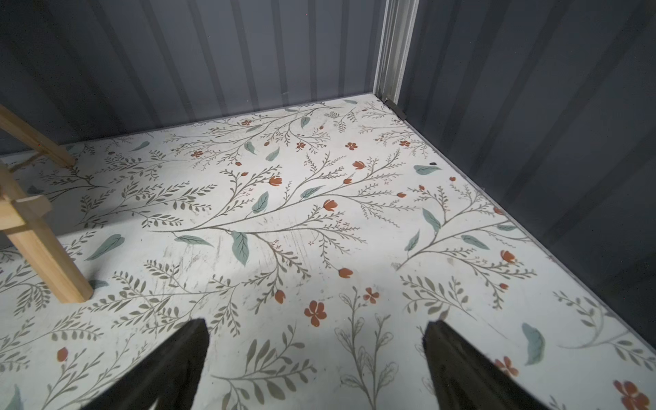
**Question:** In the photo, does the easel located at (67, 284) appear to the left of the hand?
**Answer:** yes

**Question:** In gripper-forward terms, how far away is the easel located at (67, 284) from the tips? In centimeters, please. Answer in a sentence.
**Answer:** Along the tool axis, the easel located at (67, 284) sits beyond the tool tip by 7 centimeters.

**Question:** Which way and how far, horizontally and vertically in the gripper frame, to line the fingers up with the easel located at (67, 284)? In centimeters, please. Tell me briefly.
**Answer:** You'd move 19 centimeters to the left and 4 centimeters down.

